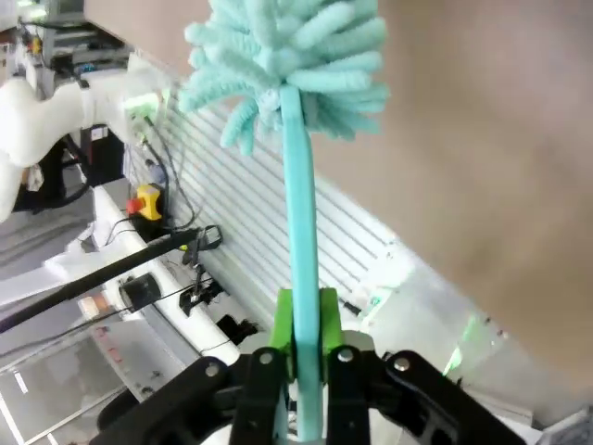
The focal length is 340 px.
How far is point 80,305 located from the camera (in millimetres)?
1125

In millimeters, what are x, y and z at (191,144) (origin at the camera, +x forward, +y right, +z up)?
(711, -235, 190)

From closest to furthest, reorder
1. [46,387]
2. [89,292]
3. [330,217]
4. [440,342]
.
[440,342] → [330,217] → [89,292] → [46,387]

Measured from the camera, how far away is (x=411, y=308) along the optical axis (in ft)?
1.43

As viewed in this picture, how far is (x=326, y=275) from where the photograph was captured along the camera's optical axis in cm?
59.5

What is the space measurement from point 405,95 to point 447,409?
258 millimetres

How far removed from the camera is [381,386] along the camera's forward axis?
93mm

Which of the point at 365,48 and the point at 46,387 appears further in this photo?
the point at 46,387

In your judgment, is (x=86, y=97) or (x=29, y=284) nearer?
(x=86, y=97)

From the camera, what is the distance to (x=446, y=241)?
0.950ft

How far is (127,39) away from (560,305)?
75.9cm

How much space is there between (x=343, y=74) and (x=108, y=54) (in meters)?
2.38

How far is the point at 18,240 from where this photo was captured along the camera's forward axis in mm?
2808

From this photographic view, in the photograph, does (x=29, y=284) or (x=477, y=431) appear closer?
(x=477, y=431)

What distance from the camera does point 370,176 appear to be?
31.8 cm

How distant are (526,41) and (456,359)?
441mm

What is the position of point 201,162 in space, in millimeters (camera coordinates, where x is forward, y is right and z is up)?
(710, -209, 146)

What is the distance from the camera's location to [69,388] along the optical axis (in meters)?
2.39

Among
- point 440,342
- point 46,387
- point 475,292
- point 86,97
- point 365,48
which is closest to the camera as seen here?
point 365,48

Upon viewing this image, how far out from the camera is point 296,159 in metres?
0.11

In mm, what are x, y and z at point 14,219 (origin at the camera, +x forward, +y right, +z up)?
(2823, -3192, 106)

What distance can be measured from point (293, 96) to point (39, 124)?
657 mm

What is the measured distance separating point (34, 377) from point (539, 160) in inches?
142.66
